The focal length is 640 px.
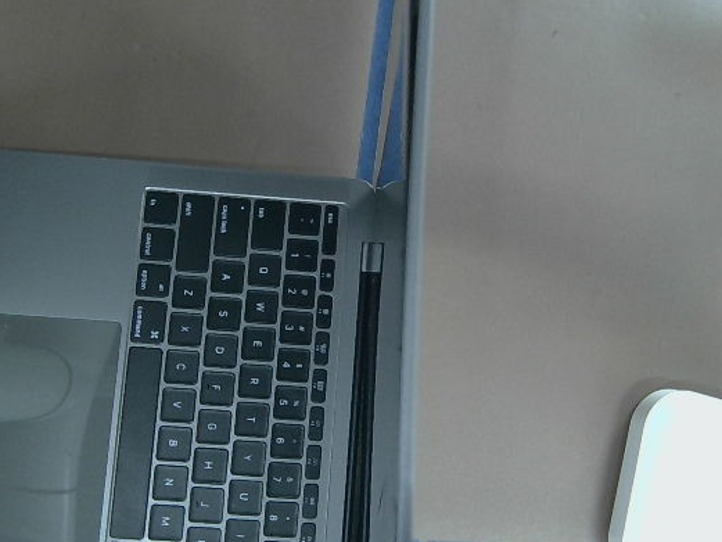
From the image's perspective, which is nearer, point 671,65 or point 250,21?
point 250,21

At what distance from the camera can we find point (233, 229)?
35.6 centimetres

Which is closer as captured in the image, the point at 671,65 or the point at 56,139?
the point at 56,139

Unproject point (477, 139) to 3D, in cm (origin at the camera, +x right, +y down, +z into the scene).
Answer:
(7.1, -8.0, 39.7)

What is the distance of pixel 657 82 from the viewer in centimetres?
42.8

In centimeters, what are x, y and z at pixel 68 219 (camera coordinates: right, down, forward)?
(-15.5, -2.7, 34.0)

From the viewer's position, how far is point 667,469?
38.6cm

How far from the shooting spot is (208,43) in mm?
370

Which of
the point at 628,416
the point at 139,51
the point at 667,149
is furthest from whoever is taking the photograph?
the point at 667,149

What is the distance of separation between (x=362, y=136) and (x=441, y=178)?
0.053 metres

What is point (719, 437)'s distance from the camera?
39.6cm

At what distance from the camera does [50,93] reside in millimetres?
348

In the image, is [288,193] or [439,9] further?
[439,9]

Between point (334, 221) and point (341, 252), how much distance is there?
19 millimetres

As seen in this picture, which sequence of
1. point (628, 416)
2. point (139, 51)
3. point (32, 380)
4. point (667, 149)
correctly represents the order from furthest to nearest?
1. point (667, 149)
2. point (628, 416)
3. point (139, 51)
4. point (32, 380)

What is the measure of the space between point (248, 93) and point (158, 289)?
0.123m

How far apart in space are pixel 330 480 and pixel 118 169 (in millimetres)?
205

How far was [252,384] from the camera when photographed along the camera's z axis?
347mm

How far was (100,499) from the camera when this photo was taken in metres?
0.325

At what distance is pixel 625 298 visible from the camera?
40.4 centimetres

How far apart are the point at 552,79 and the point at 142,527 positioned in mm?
355

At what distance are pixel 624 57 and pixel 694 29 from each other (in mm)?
59

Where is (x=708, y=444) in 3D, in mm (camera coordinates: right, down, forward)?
(213, 106, 394)
